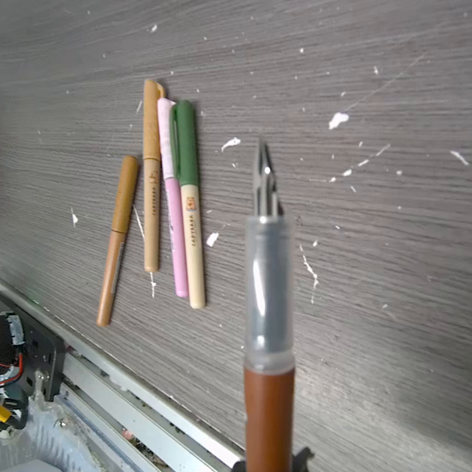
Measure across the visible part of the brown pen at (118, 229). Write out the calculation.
Physical size ≈ 13.7 cm
Opposite edges: (102, 326), (131, 156)
Size in pixels = √((131 − 102)² + (326 − 156)²) = 172 px
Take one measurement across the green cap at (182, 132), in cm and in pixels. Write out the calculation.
Physical size ≈ 5.6 cm
Opposite edges: (180, 101), (186, 184)
Size in pixels = √((186 − 180)² + (184 − 101)²) = 83 px
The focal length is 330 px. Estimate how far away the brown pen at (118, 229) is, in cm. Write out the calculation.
Distance from the camera = focal length × physical size / size in pixels = 330 × 13.7 / 172 = 26.3 cm
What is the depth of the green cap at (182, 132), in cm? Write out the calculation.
Distance from the camera = focal length × physical size / size in pixels = 330 × 5.6 / 83 = 22.3 cm
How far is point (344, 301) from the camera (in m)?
0.177
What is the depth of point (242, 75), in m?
0.218
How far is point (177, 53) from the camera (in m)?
0.253
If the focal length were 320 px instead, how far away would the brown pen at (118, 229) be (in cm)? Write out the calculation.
Distance from the camera = focal length × physical size / size in pixels = 320 × 13.7 / 172 = 25.5 cm
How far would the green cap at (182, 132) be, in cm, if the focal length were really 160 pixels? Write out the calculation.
Distance from the camera = focal length × physical size / size in pixels = 160 × 5.6 / 83 = 10.8 cm
